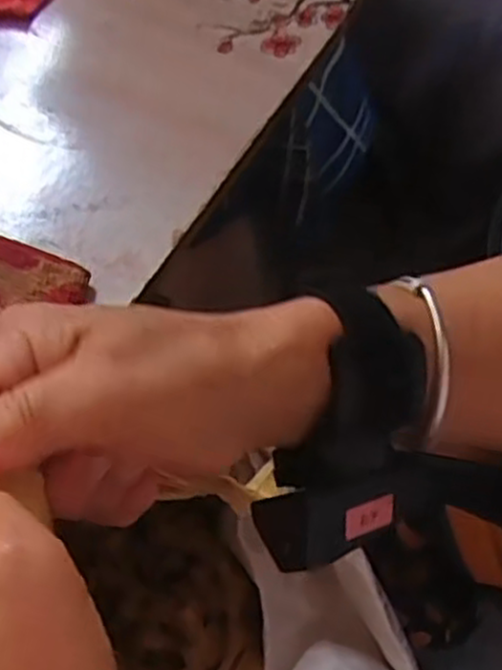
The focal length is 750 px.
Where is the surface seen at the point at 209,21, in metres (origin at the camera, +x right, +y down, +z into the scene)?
(-0.026, -0.175, 0.480)

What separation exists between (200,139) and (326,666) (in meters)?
0.323

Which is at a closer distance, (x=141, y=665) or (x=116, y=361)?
(x=116, y=361)

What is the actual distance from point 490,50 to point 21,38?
45.7 cm

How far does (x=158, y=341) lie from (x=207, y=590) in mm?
340

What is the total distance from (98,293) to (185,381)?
177 millimetres

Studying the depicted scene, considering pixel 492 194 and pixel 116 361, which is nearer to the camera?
pixel 116 361

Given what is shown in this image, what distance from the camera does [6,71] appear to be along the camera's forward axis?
0.452 metres

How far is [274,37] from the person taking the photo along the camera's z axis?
0.477 meters

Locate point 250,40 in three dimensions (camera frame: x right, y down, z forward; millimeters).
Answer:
(-3, -163, 475)

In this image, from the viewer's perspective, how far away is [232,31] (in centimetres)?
47.7

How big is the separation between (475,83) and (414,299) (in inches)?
20.63

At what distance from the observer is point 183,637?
19.53 inches

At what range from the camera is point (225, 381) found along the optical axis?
22.5 centimetres

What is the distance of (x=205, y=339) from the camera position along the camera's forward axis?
0.231 m

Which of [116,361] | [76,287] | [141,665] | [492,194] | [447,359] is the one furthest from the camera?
[492,194]

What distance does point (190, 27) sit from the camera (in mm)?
479

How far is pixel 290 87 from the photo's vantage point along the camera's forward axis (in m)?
0.458

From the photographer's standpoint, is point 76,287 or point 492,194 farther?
point 492,194

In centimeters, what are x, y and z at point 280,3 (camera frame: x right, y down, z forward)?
(1.5, -18.8, 49.1)

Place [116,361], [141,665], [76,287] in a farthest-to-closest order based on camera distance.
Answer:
[141,665] > [76,287] > [116,361]

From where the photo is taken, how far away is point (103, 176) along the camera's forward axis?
415mm

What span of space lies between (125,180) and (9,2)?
138mm
